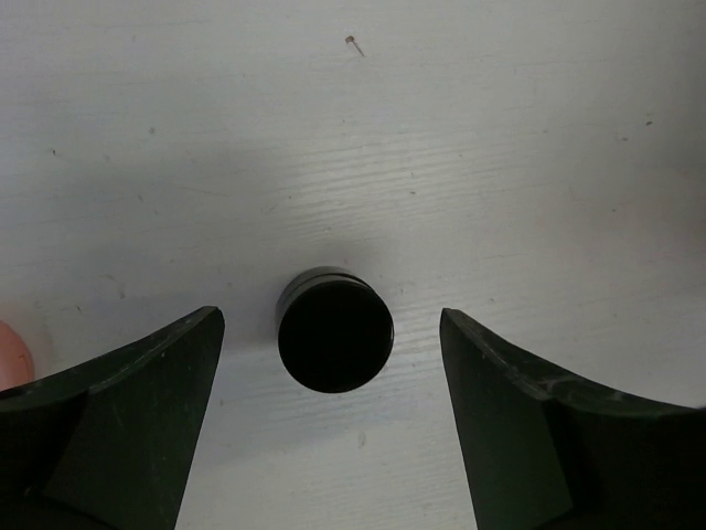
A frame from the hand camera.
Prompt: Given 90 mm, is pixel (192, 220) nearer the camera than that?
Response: nope

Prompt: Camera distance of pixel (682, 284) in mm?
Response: 229

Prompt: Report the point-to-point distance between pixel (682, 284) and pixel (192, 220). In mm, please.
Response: 250

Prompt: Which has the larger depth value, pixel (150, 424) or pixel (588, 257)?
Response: pixel (588, 257)

